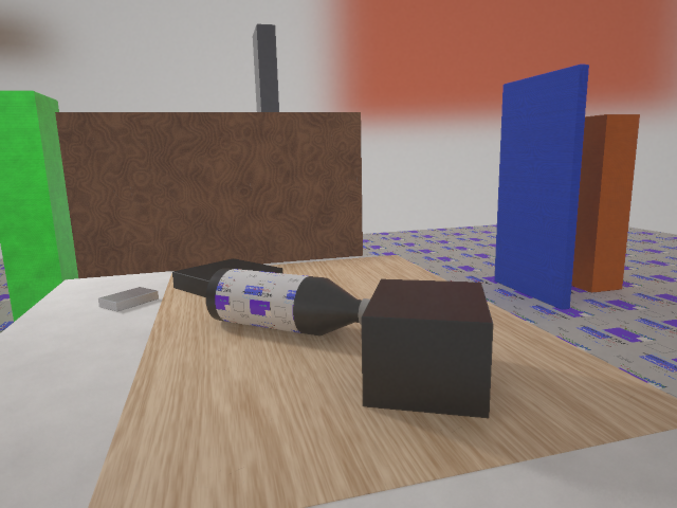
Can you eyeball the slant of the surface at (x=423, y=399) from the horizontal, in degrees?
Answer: 90
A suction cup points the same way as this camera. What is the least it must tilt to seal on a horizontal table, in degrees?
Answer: 78
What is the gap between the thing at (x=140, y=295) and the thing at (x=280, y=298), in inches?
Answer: 6.1
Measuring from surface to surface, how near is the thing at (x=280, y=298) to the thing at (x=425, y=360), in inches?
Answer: 0.6
